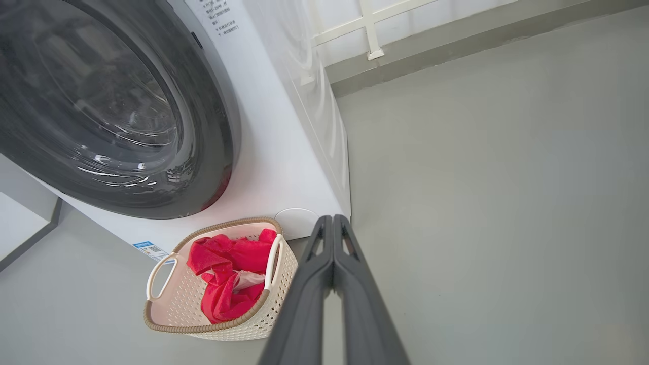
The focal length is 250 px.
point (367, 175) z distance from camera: 29 inches
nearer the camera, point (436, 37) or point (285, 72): Point (285, 72)
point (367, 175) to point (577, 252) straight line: 19 inches
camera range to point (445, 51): 40 inches
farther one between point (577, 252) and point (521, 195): Point (521, 195)
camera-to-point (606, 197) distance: 18 inches
